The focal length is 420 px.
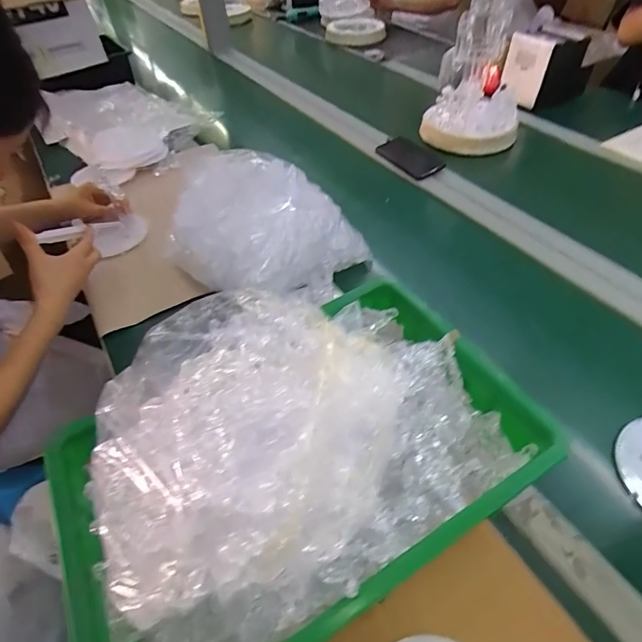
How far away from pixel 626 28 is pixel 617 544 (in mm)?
1182

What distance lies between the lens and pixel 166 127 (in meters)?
1.018

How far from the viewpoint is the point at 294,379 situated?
1.102 ft

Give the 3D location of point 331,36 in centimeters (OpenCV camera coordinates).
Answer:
(3.5, -92.8, 134.9)

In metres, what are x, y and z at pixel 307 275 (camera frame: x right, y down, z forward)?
(-0.020, -0.067, 0.615)

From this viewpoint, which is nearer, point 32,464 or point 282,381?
point 282,381

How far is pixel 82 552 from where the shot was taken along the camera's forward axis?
342mm

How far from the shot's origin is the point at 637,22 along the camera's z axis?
1008mm

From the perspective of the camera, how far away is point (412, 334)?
53.2cm

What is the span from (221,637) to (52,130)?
4.296 feet

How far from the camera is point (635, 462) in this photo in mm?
445

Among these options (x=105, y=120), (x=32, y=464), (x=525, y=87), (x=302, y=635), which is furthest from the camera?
(x=105, y=120)

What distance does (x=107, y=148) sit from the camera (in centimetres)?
110.0

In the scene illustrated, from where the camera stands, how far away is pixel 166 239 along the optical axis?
2.367ft

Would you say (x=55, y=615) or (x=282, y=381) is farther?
(x=55, y=615)

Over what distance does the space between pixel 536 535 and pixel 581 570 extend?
0.043 metres

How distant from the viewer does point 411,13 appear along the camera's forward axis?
1.616 m

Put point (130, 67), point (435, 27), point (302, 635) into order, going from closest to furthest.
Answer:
point (302, 635) → point (130, 67) → point (435, 27)

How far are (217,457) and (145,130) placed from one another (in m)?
0.969

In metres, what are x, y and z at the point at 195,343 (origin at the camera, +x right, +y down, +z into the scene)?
(-0.118, 0.021, 0.392)

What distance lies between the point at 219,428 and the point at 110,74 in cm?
132.9

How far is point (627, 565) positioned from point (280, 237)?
0.636 meters

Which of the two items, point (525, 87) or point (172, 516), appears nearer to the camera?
point (172, 516)
